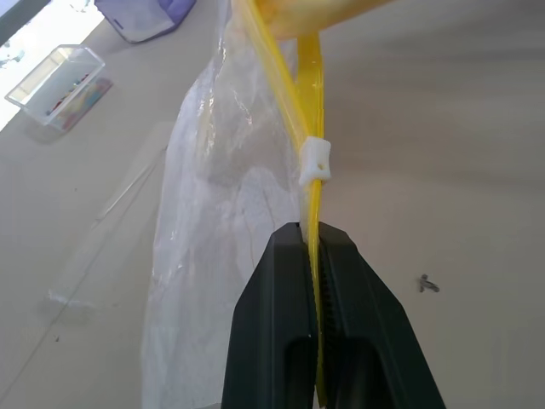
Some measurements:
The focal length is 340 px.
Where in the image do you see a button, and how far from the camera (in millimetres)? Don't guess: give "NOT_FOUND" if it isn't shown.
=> NOT_FOUND
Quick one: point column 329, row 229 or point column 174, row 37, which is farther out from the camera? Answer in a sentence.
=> I think point column 174, row 37.
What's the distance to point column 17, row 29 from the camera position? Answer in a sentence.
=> I'd estimate 588 mm.
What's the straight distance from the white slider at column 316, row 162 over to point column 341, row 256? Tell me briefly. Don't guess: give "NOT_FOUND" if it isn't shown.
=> Roughly 23 mm.
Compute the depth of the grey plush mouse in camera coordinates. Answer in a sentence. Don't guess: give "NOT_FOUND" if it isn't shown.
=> NOT_FOUND
